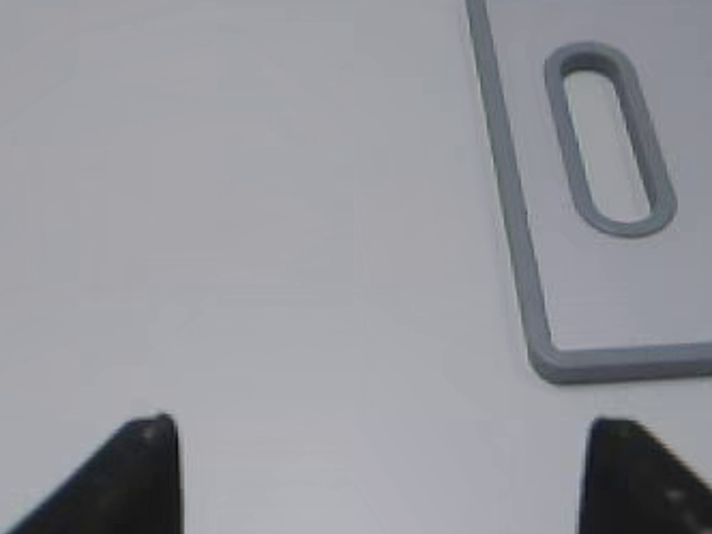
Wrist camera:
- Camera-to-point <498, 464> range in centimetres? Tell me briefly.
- The depth is 36.2 centimetres.
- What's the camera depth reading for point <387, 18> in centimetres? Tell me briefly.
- Its depth is about 50.0 centimetres.
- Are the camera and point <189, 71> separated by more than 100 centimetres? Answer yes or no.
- No.
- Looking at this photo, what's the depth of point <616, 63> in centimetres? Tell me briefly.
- I'd say 46.4 centimetres.
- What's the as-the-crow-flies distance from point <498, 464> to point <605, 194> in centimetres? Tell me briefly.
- Close to 12.7 centimetres.
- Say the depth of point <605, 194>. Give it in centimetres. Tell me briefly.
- That's 42.6 centimetres.
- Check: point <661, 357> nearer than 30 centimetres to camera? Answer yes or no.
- No.
